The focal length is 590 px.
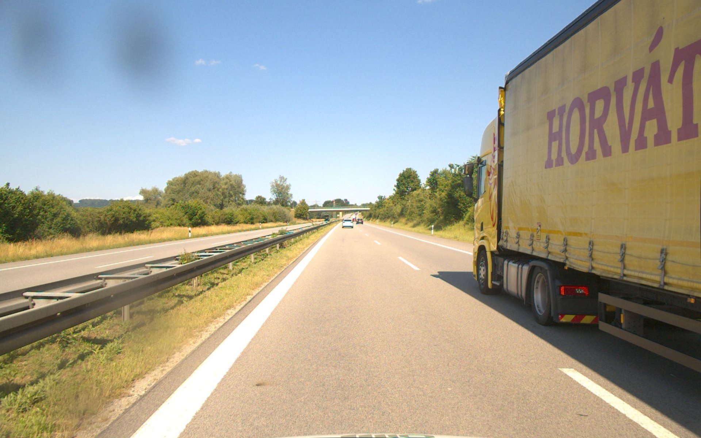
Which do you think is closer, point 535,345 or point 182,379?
point 182,379

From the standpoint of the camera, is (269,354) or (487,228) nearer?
(269,354)

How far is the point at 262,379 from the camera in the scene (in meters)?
5.68

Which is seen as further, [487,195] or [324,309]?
[487,195]

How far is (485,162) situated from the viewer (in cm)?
1211

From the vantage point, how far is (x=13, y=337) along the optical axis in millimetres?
4816

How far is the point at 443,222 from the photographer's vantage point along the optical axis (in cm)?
7341

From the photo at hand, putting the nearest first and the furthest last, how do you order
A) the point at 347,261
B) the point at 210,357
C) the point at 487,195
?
the point at 210,357, the point at 487,195, the point at 347,261

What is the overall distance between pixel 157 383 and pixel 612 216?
502 centimetres

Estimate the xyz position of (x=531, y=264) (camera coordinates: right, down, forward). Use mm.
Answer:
(2847, 753, 9604)

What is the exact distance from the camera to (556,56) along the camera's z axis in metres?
8.36

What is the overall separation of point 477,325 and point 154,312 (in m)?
4.83

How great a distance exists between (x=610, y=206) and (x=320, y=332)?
12.8ft

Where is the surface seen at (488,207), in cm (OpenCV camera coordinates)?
(276, -16, 1231)

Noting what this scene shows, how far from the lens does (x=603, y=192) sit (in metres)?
6.75

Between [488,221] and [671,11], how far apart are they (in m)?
7.06

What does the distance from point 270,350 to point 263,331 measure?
1.13 metres

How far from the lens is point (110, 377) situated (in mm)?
5422

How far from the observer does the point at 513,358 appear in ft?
21.2

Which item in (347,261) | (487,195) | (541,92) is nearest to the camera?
(541,92)

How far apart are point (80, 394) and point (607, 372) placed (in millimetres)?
4950

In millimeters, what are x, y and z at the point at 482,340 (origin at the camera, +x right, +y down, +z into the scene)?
(1609, 1519, 7487)

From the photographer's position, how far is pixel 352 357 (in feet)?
21.3
